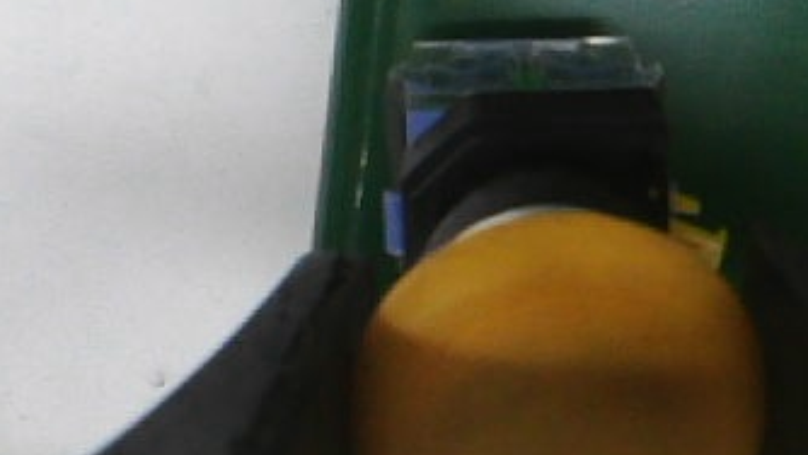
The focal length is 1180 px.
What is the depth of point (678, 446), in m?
0.108
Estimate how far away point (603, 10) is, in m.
0.192
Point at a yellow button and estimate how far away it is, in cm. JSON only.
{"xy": [560, 369], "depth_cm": 10.6}
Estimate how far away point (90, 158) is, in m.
0.260
